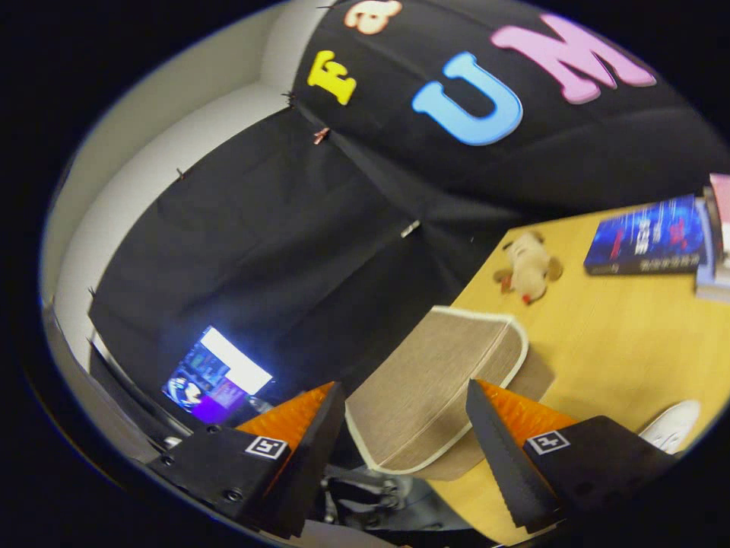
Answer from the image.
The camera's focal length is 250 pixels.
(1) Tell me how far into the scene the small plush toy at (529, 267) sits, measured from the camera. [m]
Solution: About 0.481 m from the camera.
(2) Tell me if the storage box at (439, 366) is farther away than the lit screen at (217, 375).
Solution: No
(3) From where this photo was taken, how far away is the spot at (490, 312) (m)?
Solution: It's 0.568 m away.
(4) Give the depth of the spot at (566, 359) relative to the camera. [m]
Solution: Roughly 0.282 m from the viewpoint.
